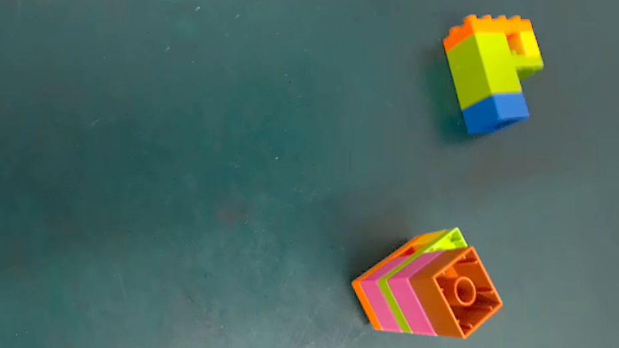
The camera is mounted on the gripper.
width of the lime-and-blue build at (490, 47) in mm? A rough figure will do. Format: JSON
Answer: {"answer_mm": 72}
